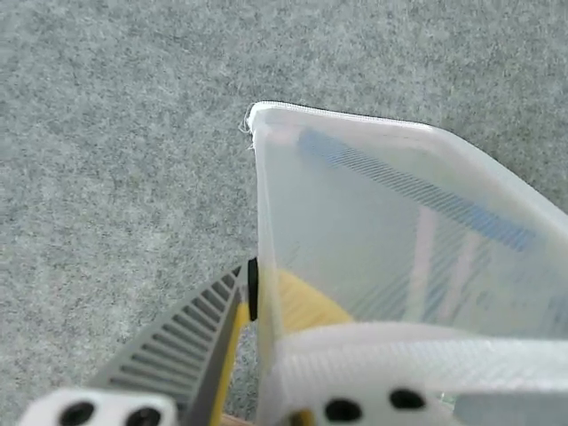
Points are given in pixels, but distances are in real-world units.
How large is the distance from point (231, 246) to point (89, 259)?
89 millimetres

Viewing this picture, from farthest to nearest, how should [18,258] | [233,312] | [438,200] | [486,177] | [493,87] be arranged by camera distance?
[493,87]
[18,258]
[486,177]
[438,200]
[233,312]

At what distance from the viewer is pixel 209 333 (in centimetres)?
7.7

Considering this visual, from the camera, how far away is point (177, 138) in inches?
10.03

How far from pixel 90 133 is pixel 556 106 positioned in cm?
31.2

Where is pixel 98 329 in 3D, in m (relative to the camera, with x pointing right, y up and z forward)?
(-0.113, -0.078, 0.260)

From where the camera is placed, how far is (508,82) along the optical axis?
27.6cm

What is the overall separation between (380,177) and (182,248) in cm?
13.5

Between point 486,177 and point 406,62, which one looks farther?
point 406,62

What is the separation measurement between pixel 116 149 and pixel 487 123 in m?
0.246

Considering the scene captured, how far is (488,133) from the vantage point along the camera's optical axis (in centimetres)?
27.9

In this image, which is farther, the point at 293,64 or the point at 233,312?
the point at 293,64

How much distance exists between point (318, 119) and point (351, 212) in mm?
85

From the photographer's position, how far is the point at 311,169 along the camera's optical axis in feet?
0.641

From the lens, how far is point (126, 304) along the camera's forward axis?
0.856 feet

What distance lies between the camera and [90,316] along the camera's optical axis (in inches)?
10.20

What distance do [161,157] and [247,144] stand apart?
5.4cm

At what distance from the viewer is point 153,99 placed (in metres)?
0.251

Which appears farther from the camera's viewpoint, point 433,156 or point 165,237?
point 165,237

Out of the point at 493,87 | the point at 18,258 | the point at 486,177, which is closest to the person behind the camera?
the point at 486,177

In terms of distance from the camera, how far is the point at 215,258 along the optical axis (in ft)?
0.868

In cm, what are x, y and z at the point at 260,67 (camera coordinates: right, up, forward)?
(-0.9, 8.9, 25.7)

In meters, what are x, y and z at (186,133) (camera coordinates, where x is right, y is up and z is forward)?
(-0.056, 0.047, 0.255)
